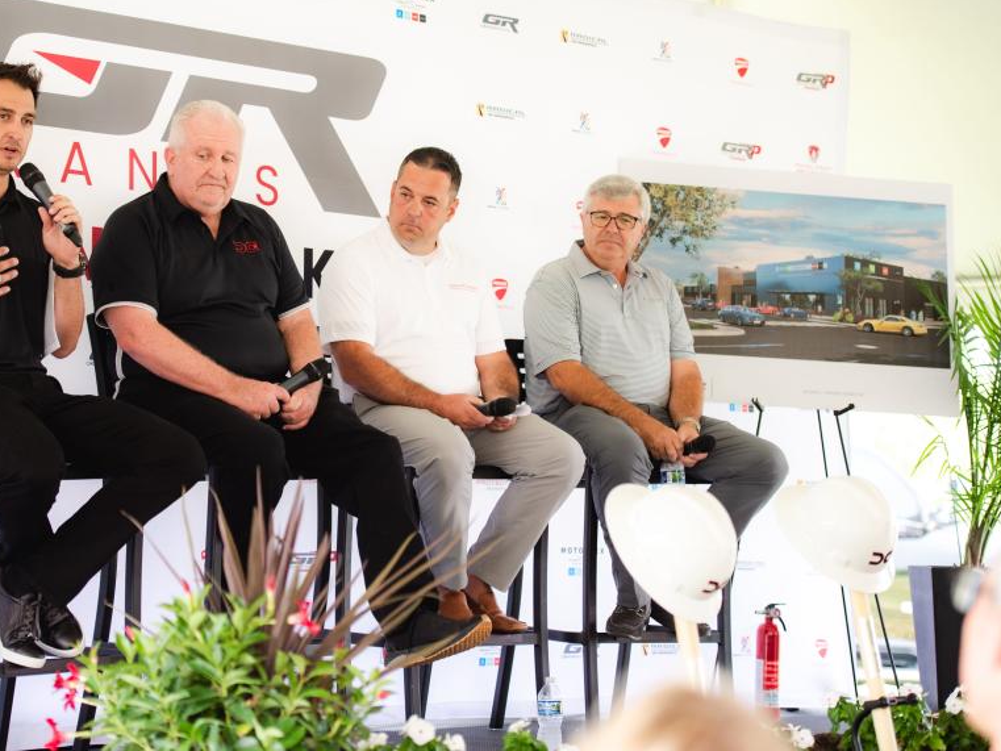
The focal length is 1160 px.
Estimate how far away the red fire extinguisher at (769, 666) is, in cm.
388.9
